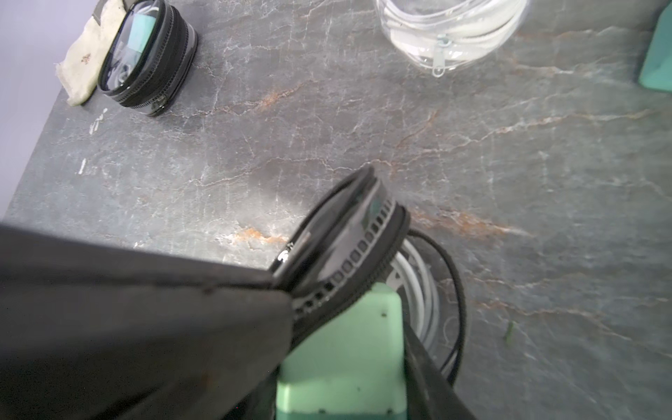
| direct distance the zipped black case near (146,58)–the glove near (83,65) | 234 millimetres. |
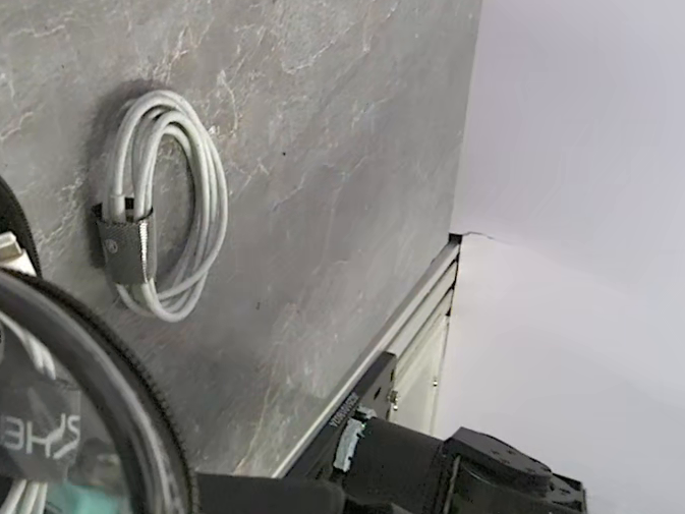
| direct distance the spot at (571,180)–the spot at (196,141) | 529 millimetres. |
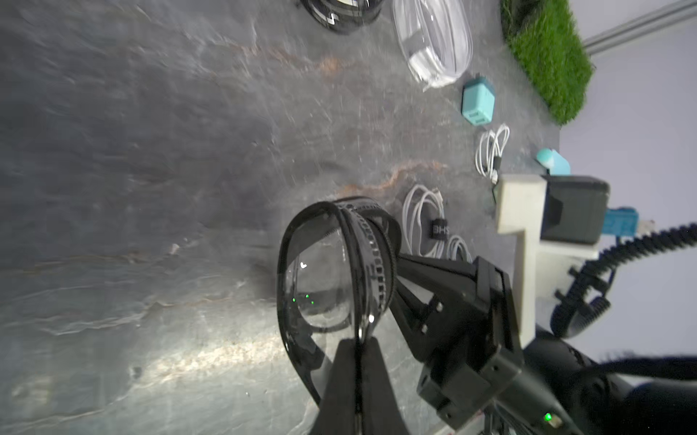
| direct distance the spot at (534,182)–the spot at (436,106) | 206 millimetres. |
